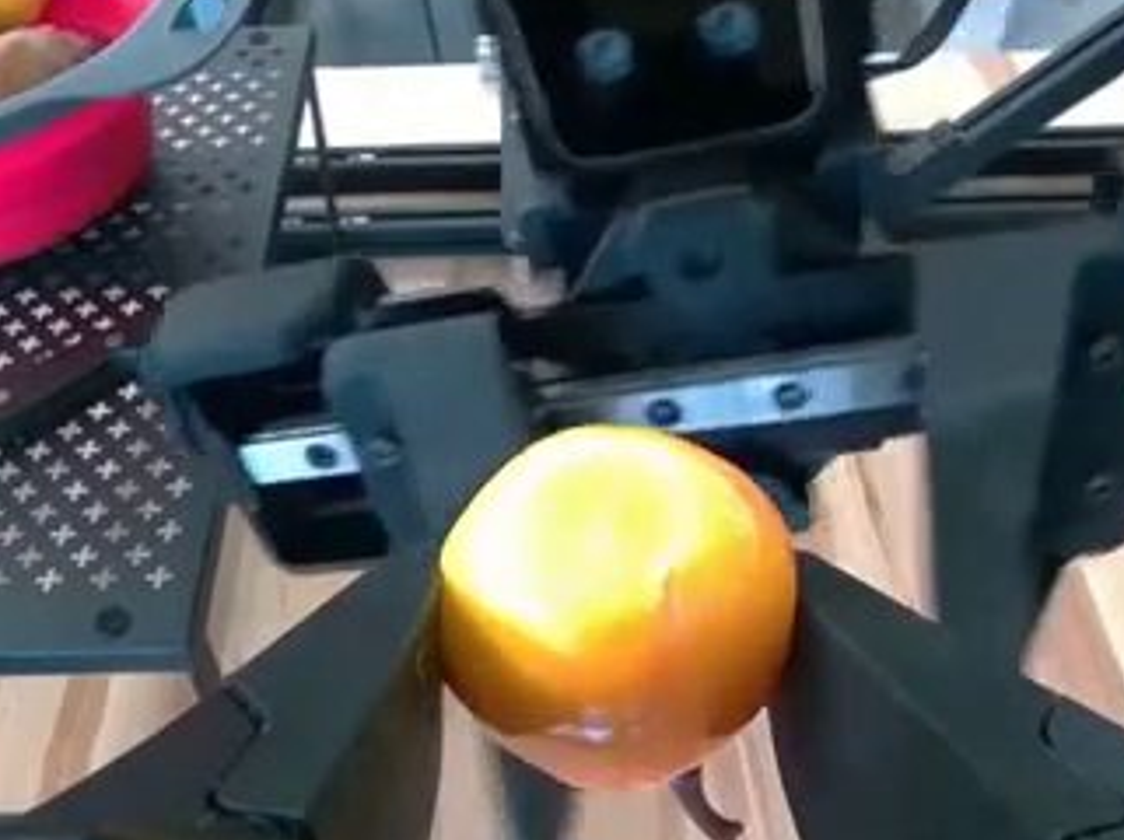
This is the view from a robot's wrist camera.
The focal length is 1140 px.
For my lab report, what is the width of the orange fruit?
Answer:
around 0.030 meters
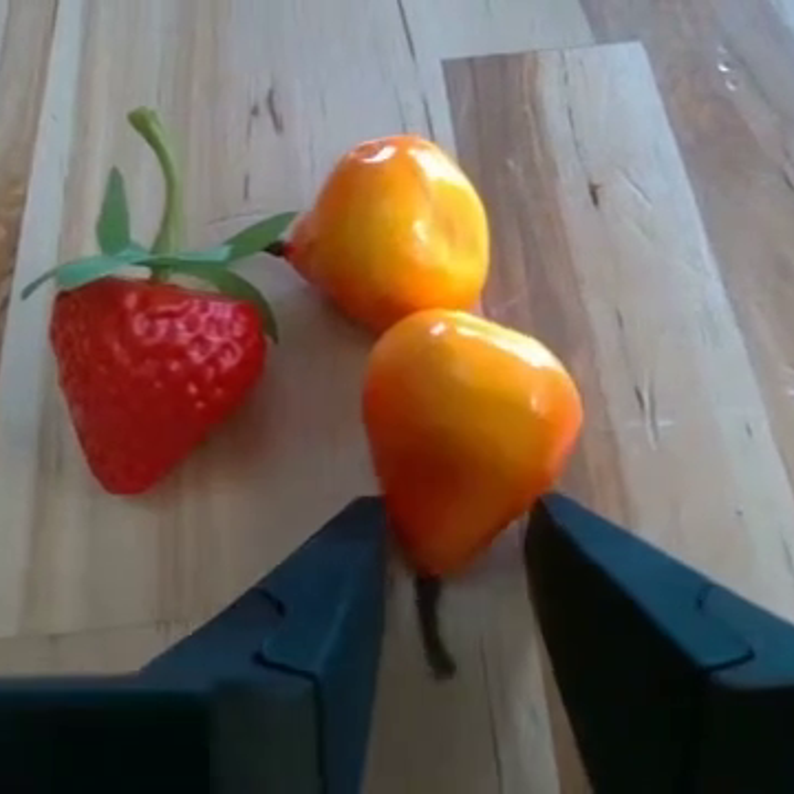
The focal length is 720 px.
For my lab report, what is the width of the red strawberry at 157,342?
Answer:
around 0.029 meters
